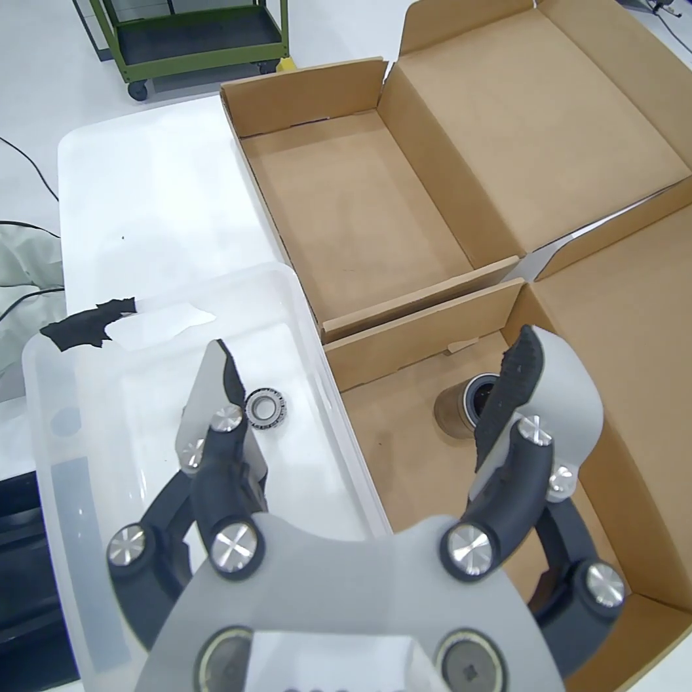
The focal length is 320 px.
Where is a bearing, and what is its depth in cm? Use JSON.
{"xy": [267, 406], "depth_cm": 29.4}
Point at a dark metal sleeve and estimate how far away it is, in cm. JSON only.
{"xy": [458, 409], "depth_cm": 25.6}
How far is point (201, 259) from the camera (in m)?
0.340
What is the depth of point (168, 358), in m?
0.303
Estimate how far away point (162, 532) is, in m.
0.074
